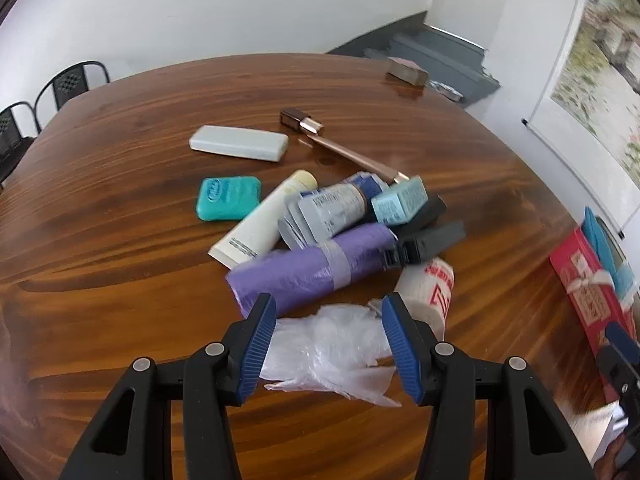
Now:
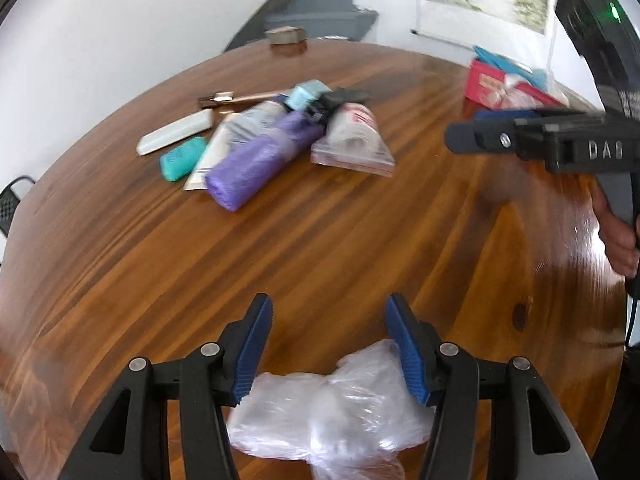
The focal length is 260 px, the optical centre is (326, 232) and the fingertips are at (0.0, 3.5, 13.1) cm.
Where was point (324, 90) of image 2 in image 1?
[419, 210]
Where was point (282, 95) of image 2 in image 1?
[372, 182]
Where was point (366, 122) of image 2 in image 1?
[442, 305]
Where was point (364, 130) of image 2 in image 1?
[435, 321]
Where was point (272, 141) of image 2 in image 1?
[325, 265]
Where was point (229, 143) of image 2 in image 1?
[281, 222]
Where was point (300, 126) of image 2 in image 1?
[368, 256]
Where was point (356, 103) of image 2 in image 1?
[444, 259]
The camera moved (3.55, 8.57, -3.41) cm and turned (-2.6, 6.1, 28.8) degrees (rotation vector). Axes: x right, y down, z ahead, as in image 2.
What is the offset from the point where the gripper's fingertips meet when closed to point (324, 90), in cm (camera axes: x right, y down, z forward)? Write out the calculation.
Same point in image 1: (419, 210)
Lens distortion: too large to triangulate
Depth ≈ 24.6 cm
Right of the camera ≈ -0.3 cm
Down from the camera ≈ -15.0 cm
From the fingertips = (right, down, depth) - fingertips = (-0.3, -15.0, 24.6) - (0.0, 3.5, 13.1) = (-0.3, -18.5, 11.5) cm
Between the fingers? no
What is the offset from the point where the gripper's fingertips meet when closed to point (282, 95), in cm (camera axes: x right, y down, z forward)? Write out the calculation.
Same point in image 1: (372, 182)
Lens distortion: too large to triangulate
Depth ≈ 24.6 cm
Right of the camera ≈ -4.7 cm
Down from the camera ≈ -14.6 cm
From the fingertips = (right, down, depth) - fingertips = (-4.7, -14.6, 24.6) - (0.0, 3.5, 13.1) = (-4.7, -18.1, 11.5) cm
Between the fingers? no
